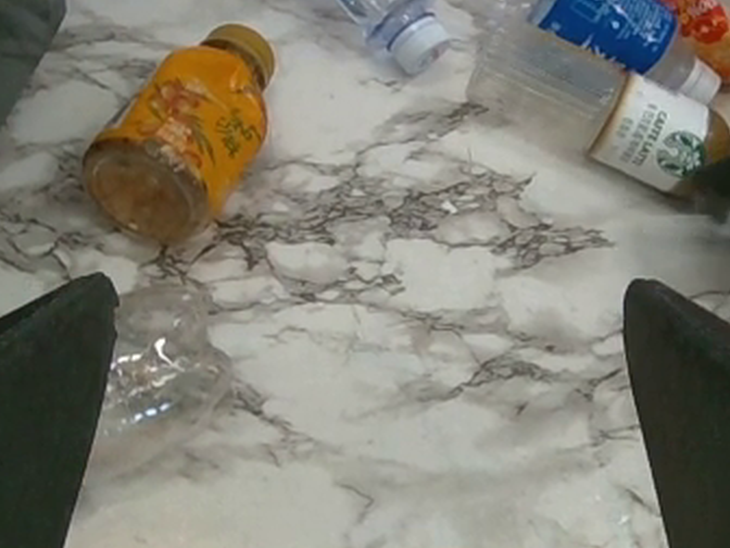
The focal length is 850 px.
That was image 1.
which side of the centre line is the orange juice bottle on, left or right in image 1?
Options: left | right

left

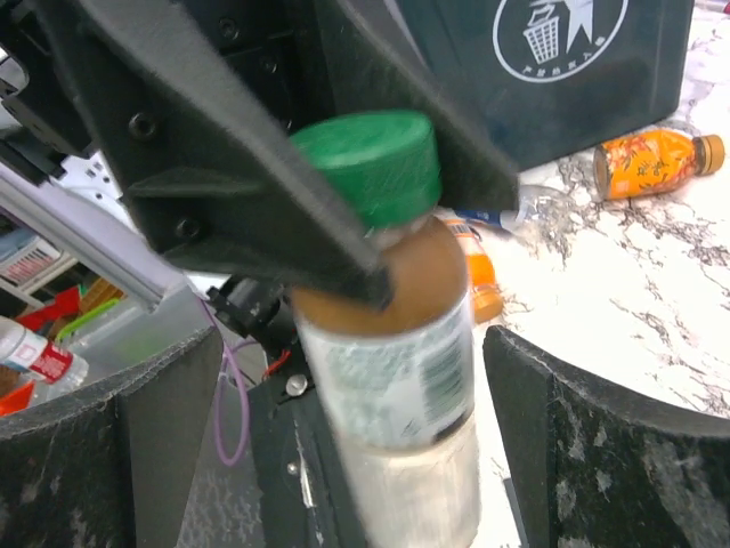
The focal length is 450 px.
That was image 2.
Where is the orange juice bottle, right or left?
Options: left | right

right

